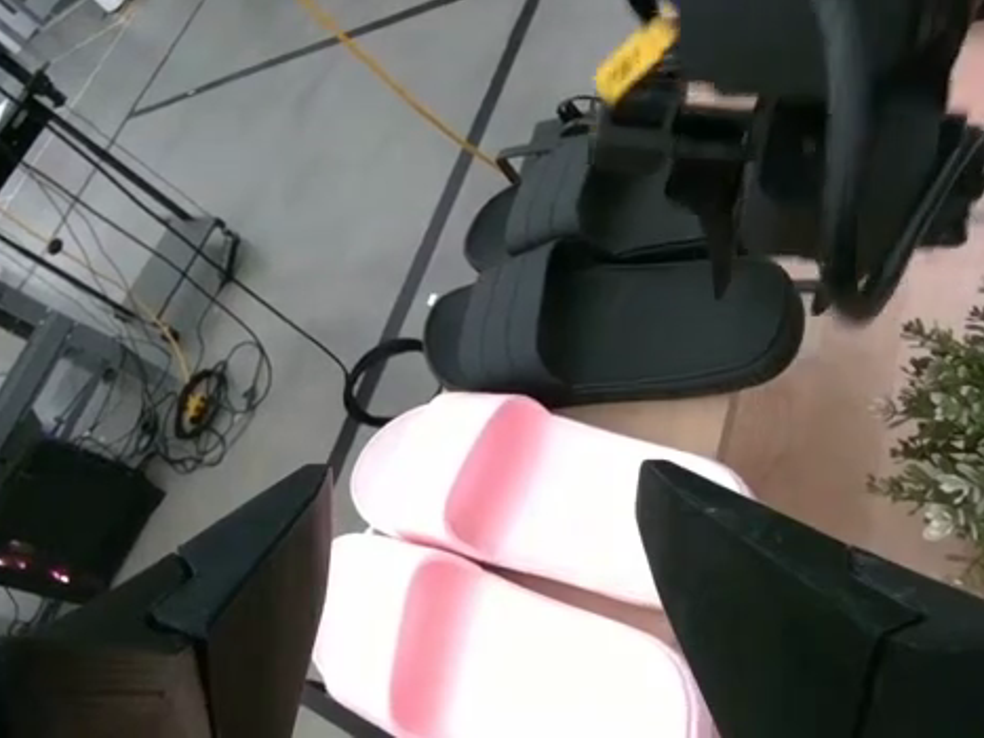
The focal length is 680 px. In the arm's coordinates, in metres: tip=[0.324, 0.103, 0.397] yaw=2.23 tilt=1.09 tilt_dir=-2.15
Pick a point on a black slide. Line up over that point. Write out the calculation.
Black slide: at (572, 329)
Where the gripper would land: (769, 717)
Error right in the picture ≈ -0.049 m
Error up in the picture ≈ 0.218 m
Picture right, in the arm's axes = (cos(yaw), sin(yaw)) = (cos(2.23), sin(2.23)) = (-0.612, 0.790)
Picture up, in the arm's axes = (-sin(yaw), cos(yaw)) = (-0.790, -0.612)
Move = error right × picture right + error up × picture up = -0.049 × (-0.612, 0.790) + 0.218 × (-0.790, -0.612) = (-0.142, -0.172) m
Goal = tip + move = (0.324, 0.103) + (-0.142, -0.172) = (0.182, -0.069) m
Length of the move = √((-0.142)² + (-0.172)²) = 0.223 m
Lined up already (within 0.02 m)? 0.223 ≥ 0.02, so no
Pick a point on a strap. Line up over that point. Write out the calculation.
Strap: at (544, 211)
Where the gripper would land: (769, 717)
Error right in the picture ≈ -0.046 m
Error up in the picture ≈ 0.301 m
Picture right, in the arm's axes = (cos(yaw), sin(yaw)) = (cos(2.23), sin(2.23)) = (-0.612, 0.790)
Picture up, in the arm's axes = (-sin(yaw), cos(yaw)) = (-0.790, -0.612)
Move = error right × picture right + error up × picture up = -0.046 × (-0.612, 0.790) + 0.301 × (-0.790, -0.612) = (-0.210, -0.221) m
Goal = tip + move = (0.324, 0.103) + (-0.210, -0.221) = (0.114, -0.118) m
Length of the move = √((-0.210)² + (-0.221)²) = 0.305 m
Lined up already (within 0.02 m)? 0.305 ≥ 0.02, so no
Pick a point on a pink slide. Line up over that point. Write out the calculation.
Pink slide: at (492, 481)
Where the gripper would land: (769, 717)
Error right in the picture ≈ -0.106 m
Error up in the picture ≈ 0.126 m
Picture right, in the arm's axes = (cos(yaw), sin(yaw)) = (cos(2.23), sin(2.23)) = (-0.612, 0.790)
Picture up, in the arm's axes = (-sin(yaw), cos(yaw)) = (-0.790, -0.612)
Move = error right × picture right + error up × picture up = -0.106 × (-0.612, 0.790) + 0.126 × (-0.790, -0.612) = (-0.035, -0.161) m
Goal = tip + move = (0.324, 0.103) + (-0.035, -0.161) = (0.289, -0.058) m
Length of the move = √((-0.035)² + (-0.161)²) = 0.165 m
Lined up already (within 0.02 m)? 0.165 ≥ 0.02, so no
